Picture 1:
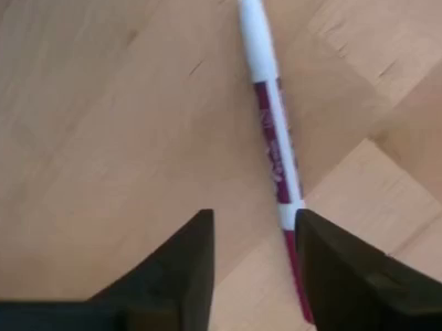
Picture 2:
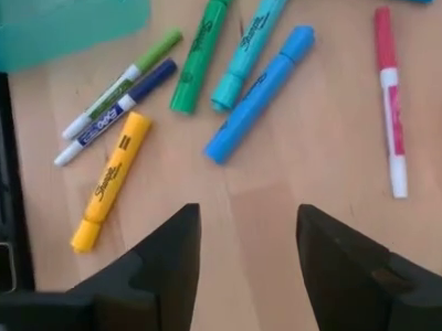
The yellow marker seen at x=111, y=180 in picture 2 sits 28.7 centimeters from the camera.
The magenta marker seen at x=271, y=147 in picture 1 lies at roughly 14.5 centimeters from the camera.
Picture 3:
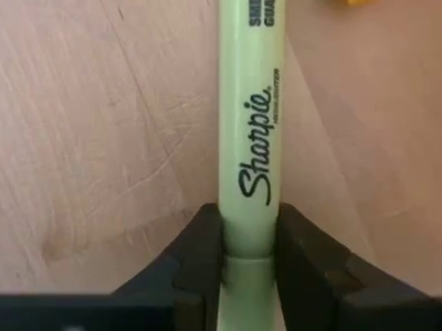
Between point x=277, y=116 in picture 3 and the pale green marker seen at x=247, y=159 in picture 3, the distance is 1.4 centimeters.
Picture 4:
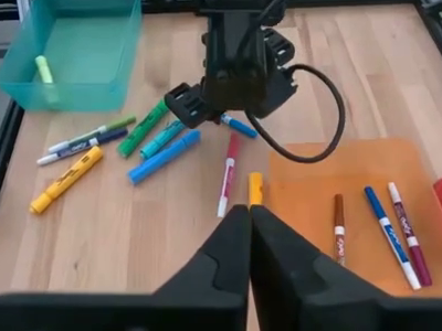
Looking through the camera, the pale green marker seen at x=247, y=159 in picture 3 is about 9.2 centimeters away.
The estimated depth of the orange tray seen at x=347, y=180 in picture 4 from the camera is 49.8 centimeters.
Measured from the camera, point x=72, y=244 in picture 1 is 16.8 centimeters away.
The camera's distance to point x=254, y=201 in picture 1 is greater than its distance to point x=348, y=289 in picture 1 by 8.7 centimeters.
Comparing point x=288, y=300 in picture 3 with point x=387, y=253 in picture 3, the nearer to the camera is point x=288, y=300 in picture 3.
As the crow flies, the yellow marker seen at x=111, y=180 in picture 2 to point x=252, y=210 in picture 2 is 11.5 centimeters.
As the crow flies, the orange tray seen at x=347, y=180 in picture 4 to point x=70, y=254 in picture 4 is 37.8 centimeters.
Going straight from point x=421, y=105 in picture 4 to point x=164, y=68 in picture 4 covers 42.5 centimeters.
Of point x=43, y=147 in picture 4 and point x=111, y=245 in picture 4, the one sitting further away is point x=43, y=147 in picture 4.
